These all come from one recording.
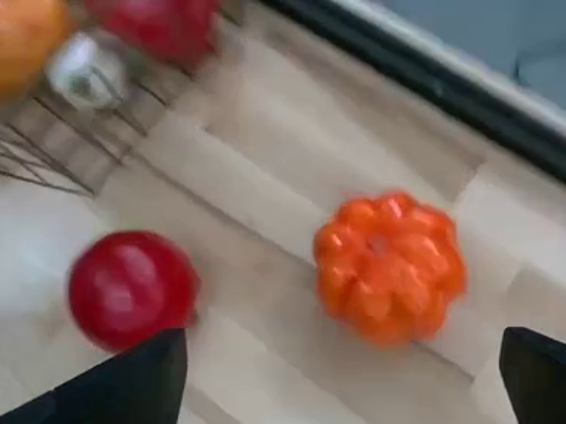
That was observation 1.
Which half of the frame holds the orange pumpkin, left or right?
right

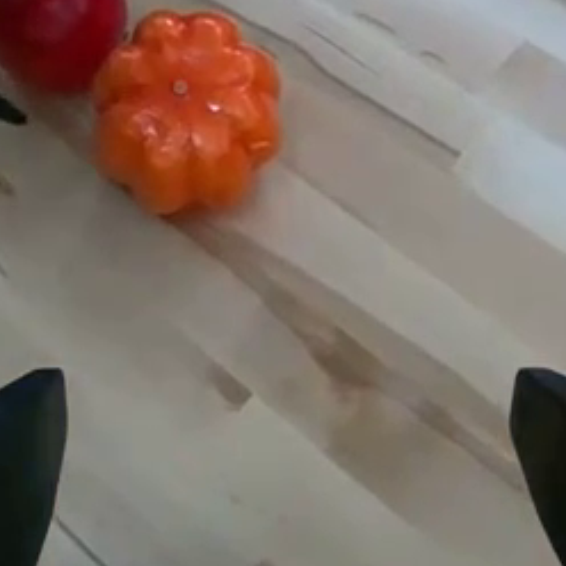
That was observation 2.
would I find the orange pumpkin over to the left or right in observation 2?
left

